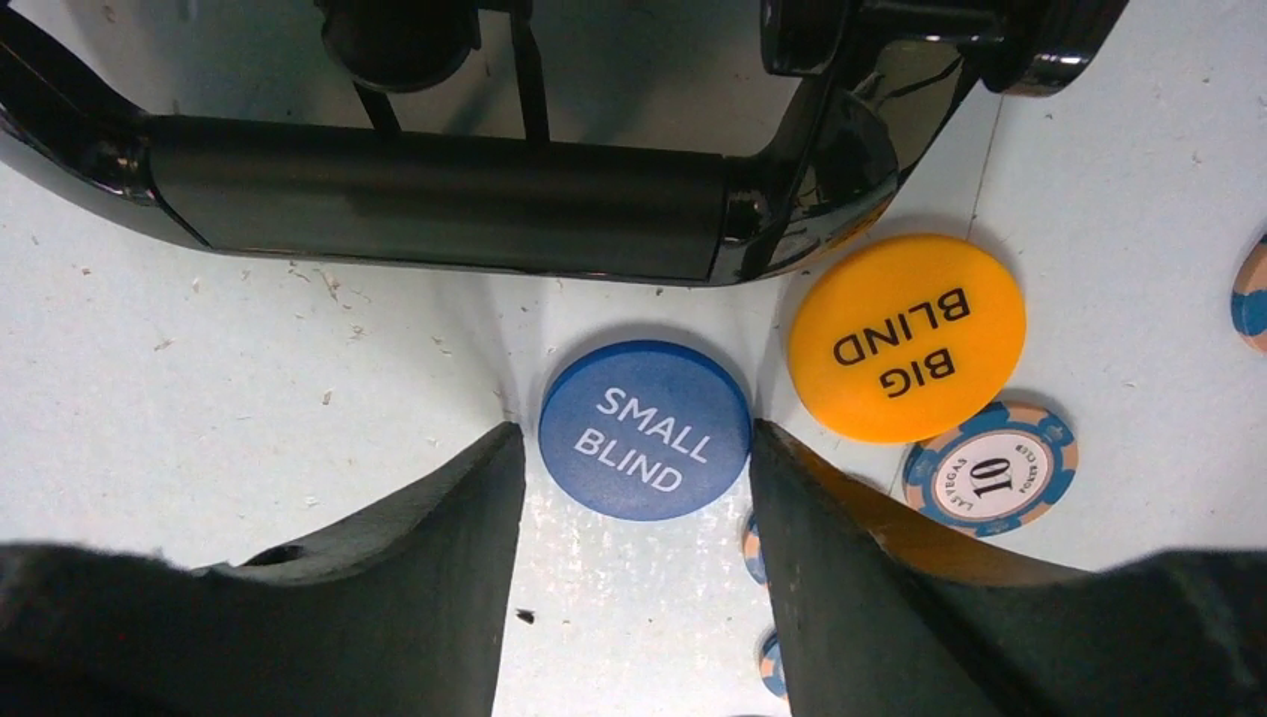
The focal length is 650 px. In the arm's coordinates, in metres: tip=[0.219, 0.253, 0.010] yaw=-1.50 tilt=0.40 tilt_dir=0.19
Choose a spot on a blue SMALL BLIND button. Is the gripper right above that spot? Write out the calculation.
Blue SMALL BLIND button: pixel (644, 414)
Spot straight below the gripper: (636, 435)
Error right in the image: about 0.002 m
Error up in the image: about 0.009 m
Image right, in the arm's axes = (cos(yaw), sin(yaw)) = (cos(-1.50), sin(-1.50)) = (0.071, -0.997)
Image up, in the arm's axes = (-sin(yaw), cos(yaw)) = (0.997, 0.071)
Move = error right * image right + error up * image up = 0.002 * (0.071, -0.997) + 0.009 * (0.997, 0.071) = (0.009, -0.001) m
New position = tip + move = (0.219, 0.253) + (0.009, -0.001) = (0.228, 0.252) m
Length of the move = sqrt(0.009^2 + (-0.001)^2) = 0.009 m
Lined up (within 0.02 m)? 0.009 < 0.02, so yes
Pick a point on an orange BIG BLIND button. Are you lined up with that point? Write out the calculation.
Orange BIG BLIND button: pixel (909, 329)
Spot straight below the gripper: (636, 435)
Error right in the image: about 0.057 m
Error up in the image: about 0.029 m
Image right, in the arm's axes = (cos(yaw), sin(yaw)) = (cos(-1.50), sin(-1.50)) = (0.071, -0.997)
Image up, in the arm's axes = (-sin(yaw), cos(yaw)) = (0.997, 0.071)
Move = error right * image right + error up * image up = 0.057 * (0.071, -0.997) + 0.029 * (0.997, 0.071) = (0.033, -0.055) m
New position = tip + move = (0.219, 0.253) + (0.033, -0.055) = (0.252, 0.198) m
Length of the move = sqrt(0.033^2 + (-0.055)^2) = 0.064 m
Lined up (within 0.02 m)? 0.064 >= 0.02, so no
